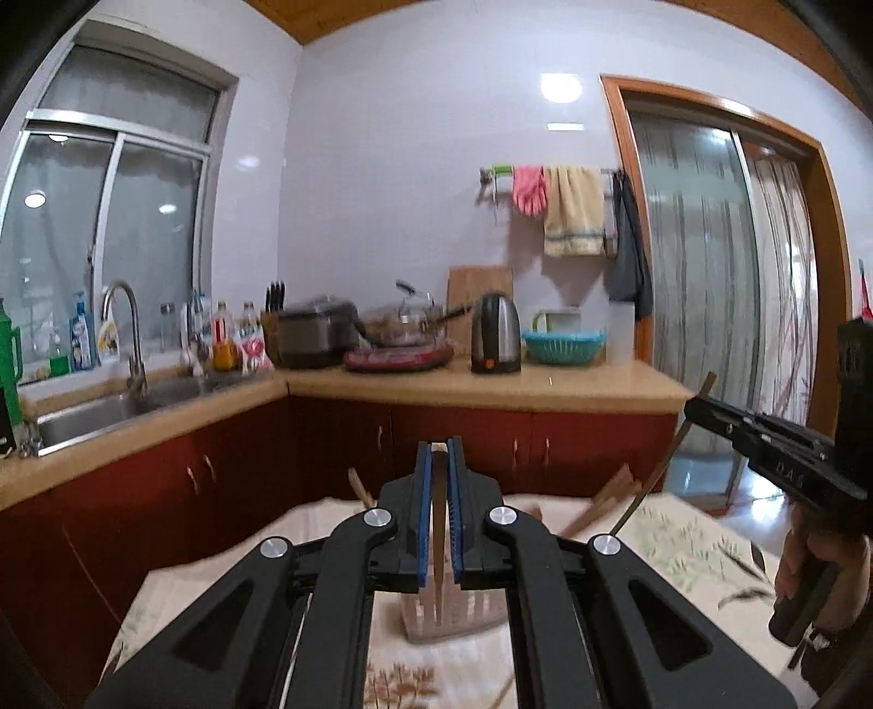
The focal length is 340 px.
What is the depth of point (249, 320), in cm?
117.3
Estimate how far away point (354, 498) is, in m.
0.963
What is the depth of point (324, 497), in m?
1.005
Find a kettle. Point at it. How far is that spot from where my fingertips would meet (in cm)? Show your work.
Where the fingertips would meet: pixel (438, 454), depth ≈ 13.1 cm
Kettle: pixel (495, 343), depth ≈ 91.1 cm
Ahead = object depth − fingertip depth = 91.1 − 13.1 = 78.0 cm
Right of the fingertips ≈ 15.6 cm
Down from the fingertips ≈ -10.0 cm
Total distance = √(ahead² + right² + down²) = √(78.0² + 15.6² + (-10.0)²) = 80.2 cm
